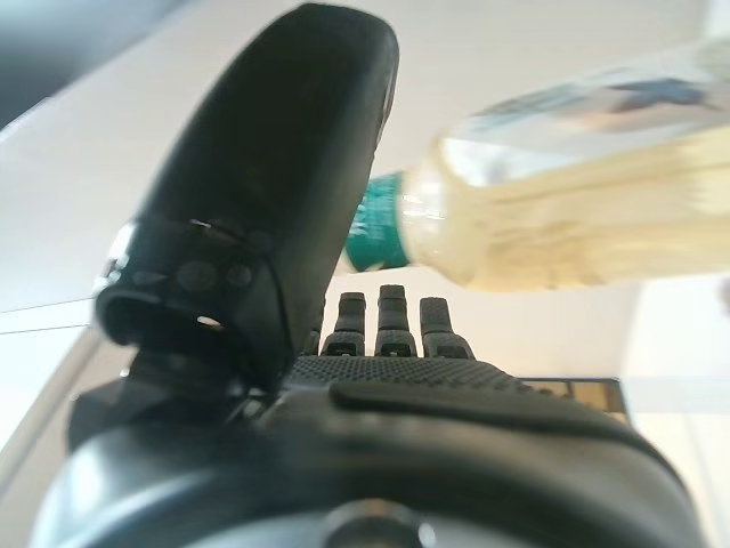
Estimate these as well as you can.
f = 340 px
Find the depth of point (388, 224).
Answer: 14.0 cm.
